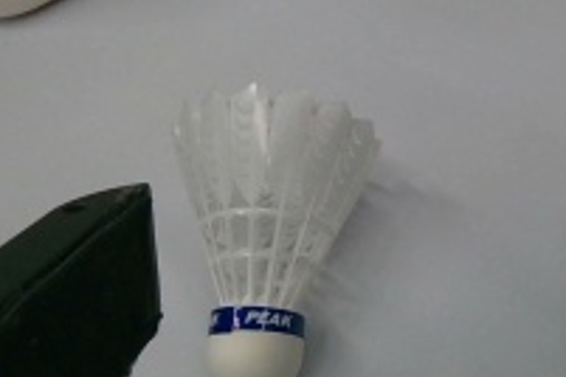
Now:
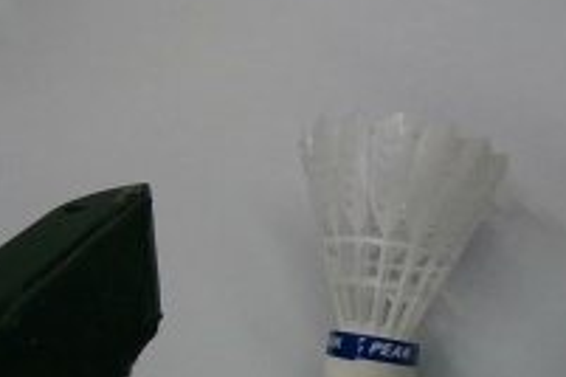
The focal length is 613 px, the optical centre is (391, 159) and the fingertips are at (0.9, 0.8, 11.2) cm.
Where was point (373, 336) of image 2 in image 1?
[250, 306]
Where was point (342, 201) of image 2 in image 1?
[208, 178]
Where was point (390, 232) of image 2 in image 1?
[255, 200]
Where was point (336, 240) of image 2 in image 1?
[208, 219]
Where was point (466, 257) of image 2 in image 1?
[350, 232]
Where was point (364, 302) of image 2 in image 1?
[239, 274]
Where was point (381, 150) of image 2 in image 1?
[239, 121]
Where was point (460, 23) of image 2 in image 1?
[342, 39]
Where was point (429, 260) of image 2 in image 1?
[300, 224]
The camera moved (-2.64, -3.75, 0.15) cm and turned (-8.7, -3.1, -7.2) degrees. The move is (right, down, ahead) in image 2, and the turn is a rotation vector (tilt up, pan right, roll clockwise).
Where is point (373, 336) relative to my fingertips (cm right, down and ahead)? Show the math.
In image 1: (250, 306)
Lens distortion: small
With the camera's turn undone = (250, 306) rotated by (8.7, 3.1, 7.2) degrees = (276, 193)
Disparity in y = 193 - 336 = -143 px
Pixels from centre = 193 - 159 = 34 px
Depth = (focal length * move down - pixels from centre * move ahead) / disparity = (613 * (-3.75) - 34 * 0.15) / (-143) = (-2298.75 - 5.1) / (-143) = -2303.85 / (-143) = 16.1 cm
Right of the camera = (x - centre x) * depth / focal length = (373 - 391) * 16.1 / 613 = -0.5 cm
Down from the camera = (y - centre y) * depth / focal length = (336 - 159) * 16.1 / 613 = 4.6 cm
Offset = (right, down, depth) - fingertips = (-0.5, 4.6, 16.1) - (0.9, 0.8, 11.2) = (-1.4, 3.8, 4.9) cm
Is that point where the fingertips would close? no
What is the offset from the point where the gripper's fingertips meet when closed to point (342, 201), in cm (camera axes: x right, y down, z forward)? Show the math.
In image 1: (208, 178)
Lens distortion: small
With the camera's turn undone = (208, 178) rotated by (8.7, 3.1, 7.2) degrees = (247, 64)
Disparity in y = 64 - 201 = -137 px
Pixels from centre = 64 - 159 = -95 px
Depth = (focal length * move down - pixels from centre * move ahead) / disparity = (613 * (-3.75) - (-95) * 0.15) / (-137) = (-2298.75 - (-14.25)) / (-137) = -2284.5 / (-137) = 16.7 cm
Right of the camera = (x - centre x) * depth / focal length = (342 - 391) * 16.7 / 613 = -1.3 cm
Down from the camera = (y - centre y) * depth / focal length = (201 - 159) * 16.7 / 613 = 1.1 cm
Offset = (right, down, depth) - fingertips = (-1.3, 1.1, 16.7) - (0.9, 0.8, 11.2) = (-2.2, 0.3, 5.5) cm
Is that point where the fingertips would close? no
